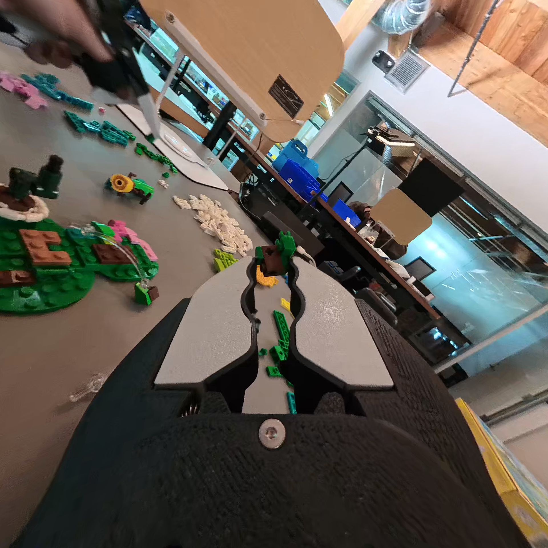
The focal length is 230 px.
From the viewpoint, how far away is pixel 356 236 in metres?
1.59

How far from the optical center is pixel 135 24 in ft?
7.57

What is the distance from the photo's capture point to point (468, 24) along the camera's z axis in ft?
9.12

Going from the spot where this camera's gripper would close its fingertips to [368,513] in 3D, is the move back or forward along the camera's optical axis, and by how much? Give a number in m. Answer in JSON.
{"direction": "back", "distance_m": 0.105}

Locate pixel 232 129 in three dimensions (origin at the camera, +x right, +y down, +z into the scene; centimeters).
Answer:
(-35.5, -123.3, 196.4)

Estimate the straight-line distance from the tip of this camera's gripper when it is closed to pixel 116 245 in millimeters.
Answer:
106

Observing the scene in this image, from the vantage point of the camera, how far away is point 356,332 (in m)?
0.08

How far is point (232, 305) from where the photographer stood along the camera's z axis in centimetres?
9.2

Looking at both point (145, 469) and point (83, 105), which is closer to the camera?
point (145, 469)

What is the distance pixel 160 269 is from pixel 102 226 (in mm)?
54

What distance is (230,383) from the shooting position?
0.226 ft

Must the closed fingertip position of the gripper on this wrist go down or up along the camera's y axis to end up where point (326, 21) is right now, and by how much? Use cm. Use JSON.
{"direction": "up", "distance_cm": 47.4}

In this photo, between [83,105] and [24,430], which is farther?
[83,105]

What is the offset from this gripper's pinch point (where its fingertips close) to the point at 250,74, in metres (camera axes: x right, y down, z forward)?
(-0.043, -0.365, 0.285)

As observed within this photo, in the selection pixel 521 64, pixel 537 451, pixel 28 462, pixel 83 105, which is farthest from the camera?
pixel 537 451

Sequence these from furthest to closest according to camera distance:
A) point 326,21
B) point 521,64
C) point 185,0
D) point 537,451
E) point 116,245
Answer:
point 537,451 → point 521,64 → point 326,21 → point 185,0 → point 116,245

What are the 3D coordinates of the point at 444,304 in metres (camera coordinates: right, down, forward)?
(2.549, 0.458, 3.431)

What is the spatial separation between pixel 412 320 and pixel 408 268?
2.75 metres

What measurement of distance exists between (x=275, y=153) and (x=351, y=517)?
4.41 meters

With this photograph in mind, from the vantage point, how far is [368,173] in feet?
11.86

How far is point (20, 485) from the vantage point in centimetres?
7.9

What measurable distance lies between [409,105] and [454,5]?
3.239ft

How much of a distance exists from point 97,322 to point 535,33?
4.34 m

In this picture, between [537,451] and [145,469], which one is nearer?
[145,469]

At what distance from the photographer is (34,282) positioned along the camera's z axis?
0.393 feet

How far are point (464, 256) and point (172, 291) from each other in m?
4.15

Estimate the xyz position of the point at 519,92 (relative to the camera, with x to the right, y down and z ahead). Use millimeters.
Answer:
(2931, -2162, 2740)
